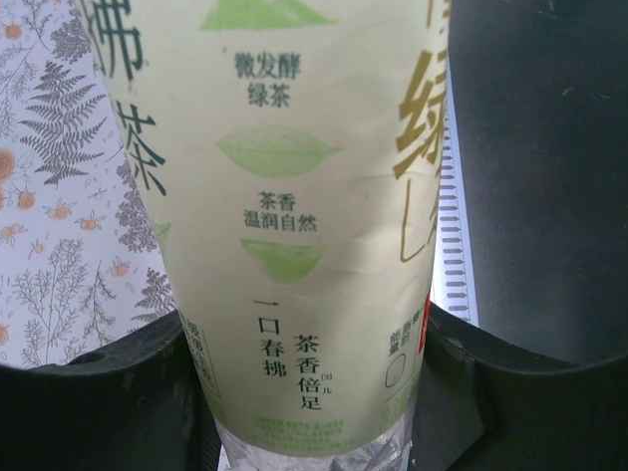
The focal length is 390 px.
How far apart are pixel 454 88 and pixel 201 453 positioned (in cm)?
43.6

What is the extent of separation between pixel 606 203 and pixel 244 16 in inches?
18.13

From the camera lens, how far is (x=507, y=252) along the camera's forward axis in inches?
15.14

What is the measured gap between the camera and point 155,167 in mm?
61

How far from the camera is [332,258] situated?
6.2 centimetres

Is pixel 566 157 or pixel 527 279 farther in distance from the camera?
pixel 566 157

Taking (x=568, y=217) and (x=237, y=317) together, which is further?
(x=568, y=217)

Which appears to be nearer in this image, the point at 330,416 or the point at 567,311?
the point at 330,416

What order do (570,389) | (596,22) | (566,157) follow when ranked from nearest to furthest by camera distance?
(570,389) < (566,157) < (596,22)

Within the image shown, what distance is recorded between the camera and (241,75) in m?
0.049

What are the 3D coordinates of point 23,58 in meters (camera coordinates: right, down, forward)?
(-0.345, -0.210, 0.457)

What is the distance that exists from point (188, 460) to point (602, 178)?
0.461 m

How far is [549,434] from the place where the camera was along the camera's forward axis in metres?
0.052

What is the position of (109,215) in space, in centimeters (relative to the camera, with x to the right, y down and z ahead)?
(-21.5, -2.1, 40.7)

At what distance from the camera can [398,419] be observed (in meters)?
0.093

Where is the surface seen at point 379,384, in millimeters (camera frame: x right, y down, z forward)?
(14, 31, 81)

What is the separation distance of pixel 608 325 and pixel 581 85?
0.256 m

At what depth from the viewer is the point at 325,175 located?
0.055 meters

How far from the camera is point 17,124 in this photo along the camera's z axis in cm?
43.6

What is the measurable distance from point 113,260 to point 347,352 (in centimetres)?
38.6

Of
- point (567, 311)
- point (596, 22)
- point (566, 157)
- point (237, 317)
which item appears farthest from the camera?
point (596, 22)

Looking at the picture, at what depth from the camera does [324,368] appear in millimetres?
73

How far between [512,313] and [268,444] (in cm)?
35.0
